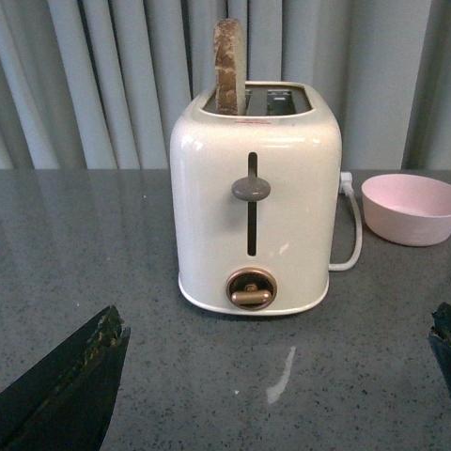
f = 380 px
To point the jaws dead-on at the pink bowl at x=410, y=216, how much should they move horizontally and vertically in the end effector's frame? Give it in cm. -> 17.1 cm to the right / 11.2 cm down
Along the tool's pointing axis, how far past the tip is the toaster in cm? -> roughly 15.4 cm
